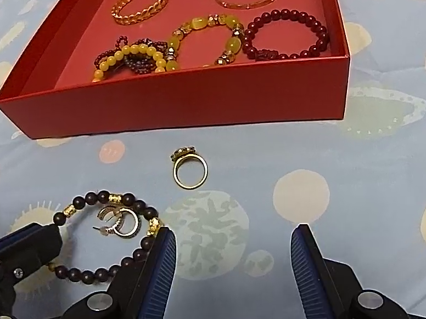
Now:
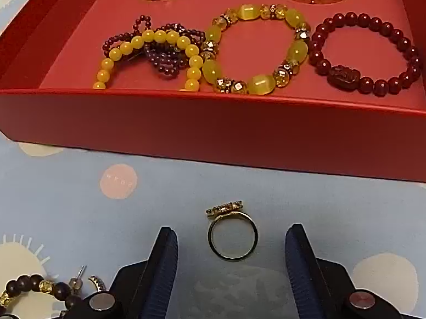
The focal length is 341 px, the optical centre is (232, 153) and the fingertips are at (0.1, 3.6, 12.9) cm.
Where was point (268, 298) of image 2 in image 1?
[216, 210]
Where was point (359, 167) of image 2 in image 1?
[277, 114]
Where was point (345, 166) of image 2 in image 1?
[266, 115]
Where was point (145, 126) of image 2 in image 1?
[125, 105]
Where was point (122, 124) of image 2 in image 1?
[109, 106]
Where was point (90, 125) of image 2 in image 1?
[90, 114]
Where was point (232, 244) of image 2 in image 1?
[190, 177]
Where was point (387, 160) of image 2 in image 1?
[296, 105]
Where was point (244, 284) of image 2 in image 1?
[199, 203]
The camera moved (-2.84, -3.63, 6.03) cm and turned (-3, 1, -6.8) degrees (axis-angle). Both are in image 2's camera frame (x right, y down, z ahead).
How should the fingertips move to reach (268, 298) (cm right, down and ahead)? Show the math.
Same point in image 1: (216, 210)
Lens distortion: too large to triangulate
Depth by eye ≈ 12.2 cm
Right of the camera ≈ 1.4 cm
Down from the camera ≈ 5.6 cm
Offset = (right, down, depth) − fingertips = (1.4, 5.6, 12.2) − (0.1, 3.6, 12.9) = (1.3, 2.0, -0.7) cm
If I closed now, would that point be between the fingertips? maybe
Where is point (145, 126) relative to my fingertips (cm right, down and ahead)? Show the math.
Same point in image 1: (125, 105)
Lens distortion: small
Without the rotation = (125, 105) rotated by (3, -1, 6.8) degrees = (125, 73)
Parallax in y = 73 − 126 = -53 px
Pixels from centre = 73 − 153 = -80 px
Depth = (focal length × move down − pixels from centre × move ahead) ÷ parallax = (341 × (-3.63) − (-80) × 6.03) ÷ (-53) = (-1237.83 − (-482.4)) ÷ (-53) = -755.43 ÷ (-53) = 14.3 cm
Right of the camera = (x − centre x) × depth ÷ focal length = (145 − 232) × 14.3 ÷ 341 = -3.6 cm
Down from the camera = (y − centre y) × depth ÷ focal length = (126 − 153) × 14.3 ÷ 341 = -1.1 cm
Offset = (right, down, depth) − fingertips = (-3.6, -1.1, 14.3) − (0.1, 3.6, 12.9) = (-3.7, -4.7, 1.4) cm
If I closed now, would that point be between the fingertips? no
